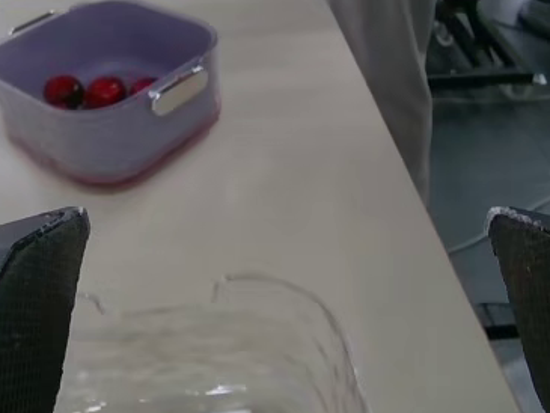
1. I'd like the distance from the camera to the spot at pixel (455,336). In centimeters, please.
32cm
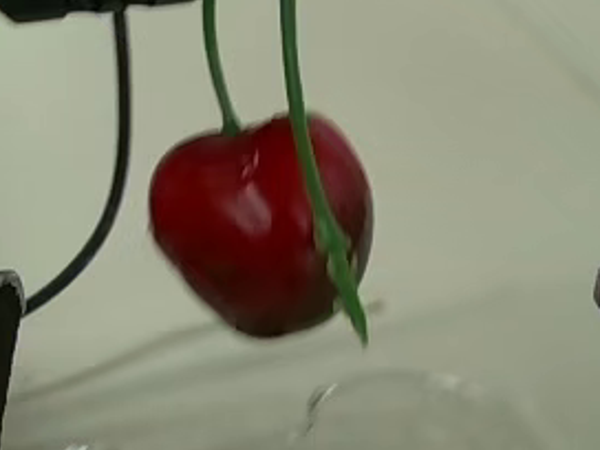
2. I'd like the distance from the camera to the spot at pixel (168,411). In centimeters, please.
31cm
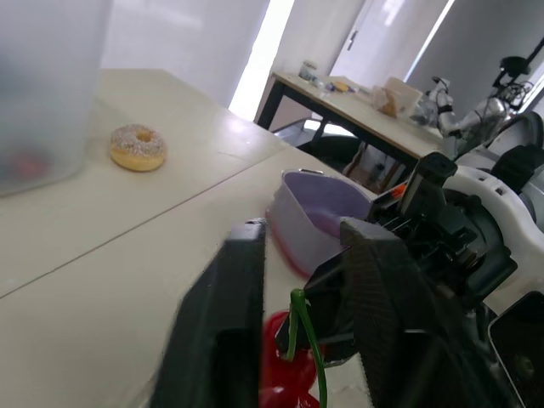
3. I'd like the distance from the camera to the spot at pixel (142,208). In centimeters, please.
39cm
